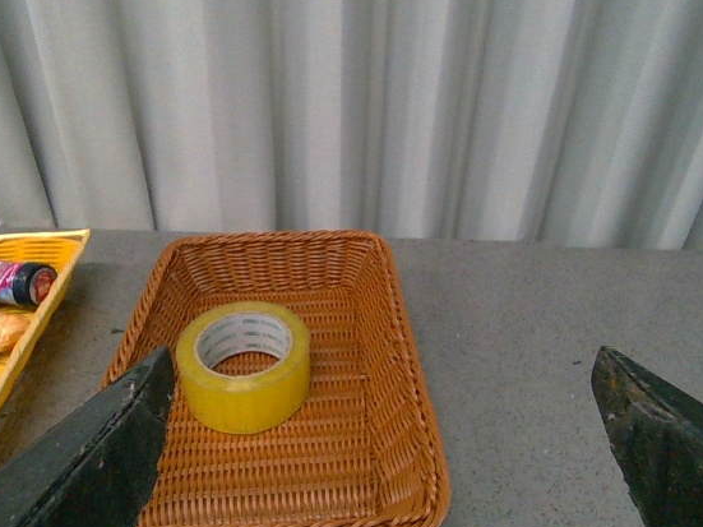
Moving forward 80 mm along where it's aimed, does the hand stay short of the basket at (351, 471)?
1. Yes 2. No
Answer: 1. Yes
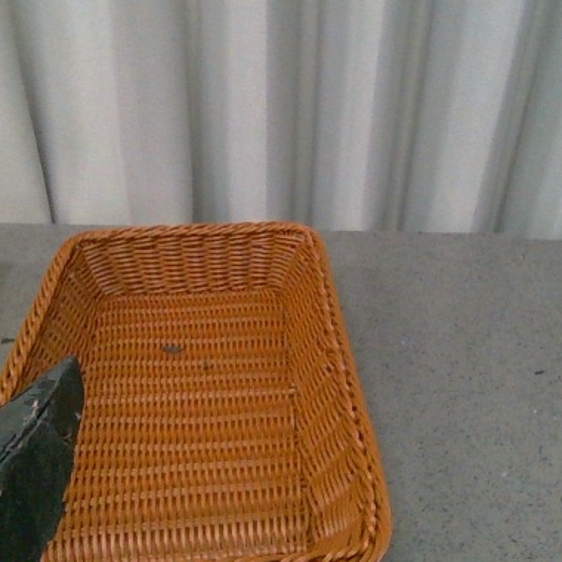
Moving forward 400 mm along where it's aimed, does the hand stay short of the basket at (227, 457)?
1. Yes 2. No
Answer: 2. No
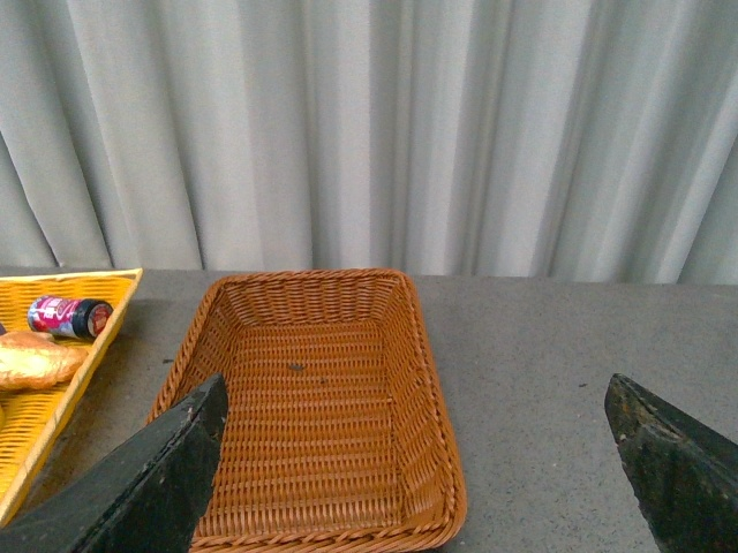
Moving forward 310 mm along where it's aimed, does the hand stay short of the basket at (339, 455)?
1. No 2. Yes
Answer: 1. No
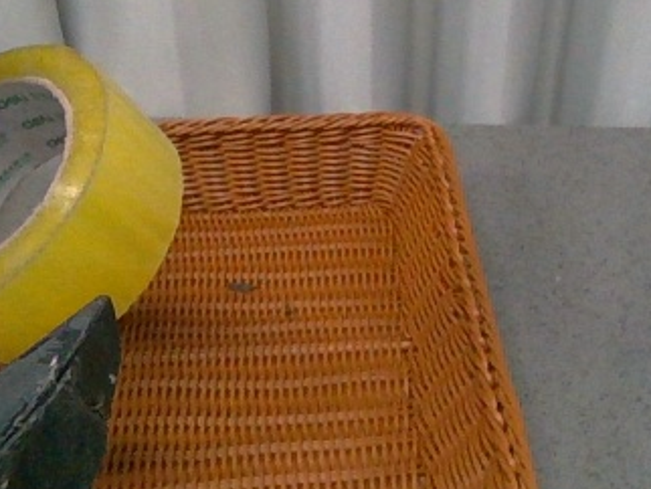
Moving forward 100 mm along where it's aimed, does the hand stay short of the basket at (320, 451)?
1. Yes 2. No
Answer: 1. Yes
